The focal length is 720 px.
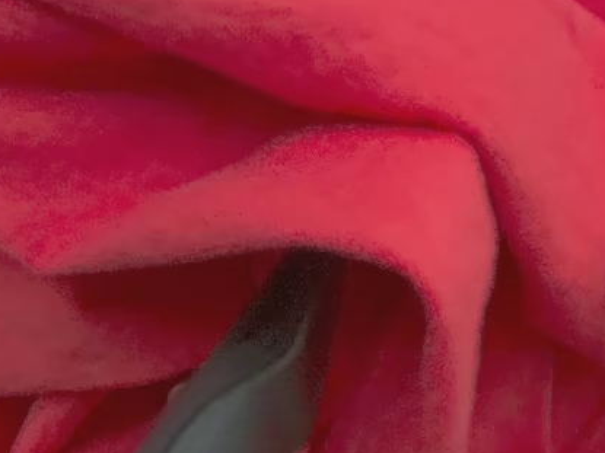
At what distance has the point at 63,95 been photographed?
103 millimetres

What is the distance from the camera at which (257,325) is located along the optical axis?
0.290 feet

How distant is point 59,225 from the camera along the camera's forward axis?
3.92 inches

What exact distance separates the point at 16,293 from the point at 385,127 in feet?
0.195

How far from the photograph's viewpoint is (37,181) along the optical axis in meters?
0.102

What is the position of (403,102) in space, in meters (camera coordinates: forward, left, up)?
(0.086, -0.012, 0.015)

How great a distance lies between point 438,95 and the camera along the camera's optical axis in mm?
87

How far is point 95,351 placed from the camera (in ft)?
0.376

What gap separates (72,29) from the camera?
0.323 ft

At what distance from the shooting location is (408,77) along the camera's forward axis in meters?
0.087

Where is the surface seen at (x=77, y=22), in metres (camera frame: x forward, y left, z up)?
(0.098, 0.027, 0.026)
